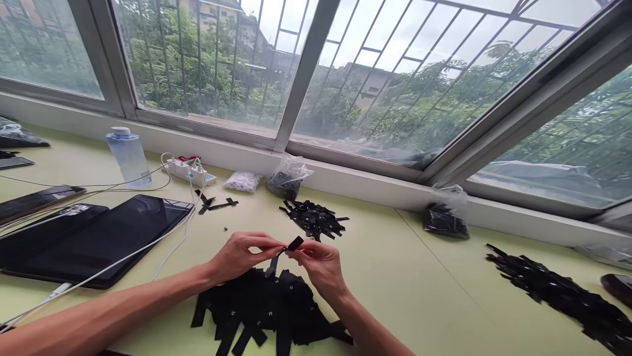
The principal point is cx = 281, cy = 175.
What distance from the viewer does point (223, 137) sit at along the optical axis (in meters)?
0.682

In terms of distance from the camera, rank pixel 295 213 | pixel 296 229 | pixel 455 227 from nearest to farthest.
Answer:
pixel 296 229
pixel 295 213
pixel 455 227

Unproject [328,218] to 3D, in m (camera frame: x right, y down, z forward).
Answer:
(0.153, 0.186, 0.498)

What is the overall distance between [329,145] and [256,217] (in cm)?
68.5

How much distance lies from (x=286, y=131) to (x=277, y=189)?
0.983 feet

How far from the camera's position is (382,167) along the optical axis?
752 millimetres

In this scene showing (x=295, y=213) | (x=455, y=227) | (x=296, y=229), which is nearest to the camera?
(x=296, y=229)

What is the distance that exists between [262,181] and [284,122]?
31.4 centimetres

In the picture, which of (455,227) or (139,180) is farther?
(455,227)

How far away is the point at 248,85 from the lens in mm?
4980

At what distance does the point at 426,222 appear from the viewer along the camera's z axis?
60.1 centimetres

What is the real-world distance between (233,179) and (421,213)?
2.704 feet

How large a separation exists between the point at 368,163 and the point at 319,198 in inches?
13.02

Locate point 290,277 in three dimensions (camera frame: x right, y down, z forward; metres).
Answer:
(0.020, 0.277, 0.317)

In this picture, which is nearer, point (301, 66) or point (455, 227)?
point (301, 66)

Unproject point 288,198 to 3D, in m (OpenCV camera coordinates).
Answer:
(0.027, 0.113, 0.566)

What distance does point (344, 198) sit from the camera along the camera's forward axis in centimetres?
74.8

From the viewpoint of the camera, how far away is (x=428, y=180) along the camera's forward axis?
0.700 metres

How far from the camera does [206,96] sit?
420.8 cm

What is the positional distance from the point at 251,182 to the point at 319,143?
53.7 cm

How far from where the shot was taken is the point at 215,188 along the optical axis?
544 mm

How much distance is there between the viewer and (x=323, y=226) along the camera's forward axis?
46.8 cm

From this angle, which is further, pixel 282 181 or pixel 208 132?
pixel 208 132
